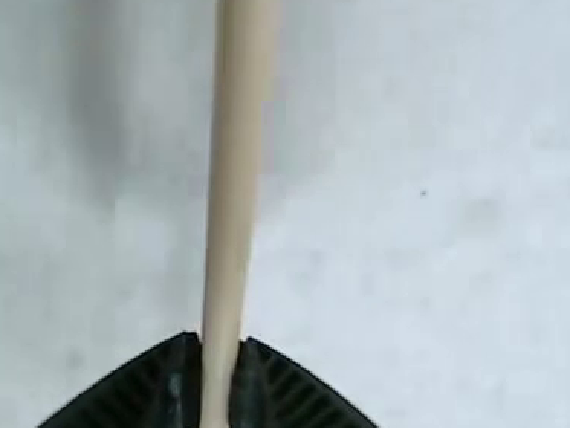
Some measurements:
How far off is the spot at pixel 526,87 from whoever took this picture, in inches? approximately 5.3in
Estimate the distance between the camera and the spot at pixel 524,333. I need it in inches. approximately 6.1in
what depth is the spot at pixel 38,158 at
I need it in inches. approximately 5.4in
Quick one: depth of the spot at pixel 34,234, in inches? approximately 5.7in
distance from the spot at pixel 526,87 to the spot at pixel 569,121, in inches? approximately 0.4in
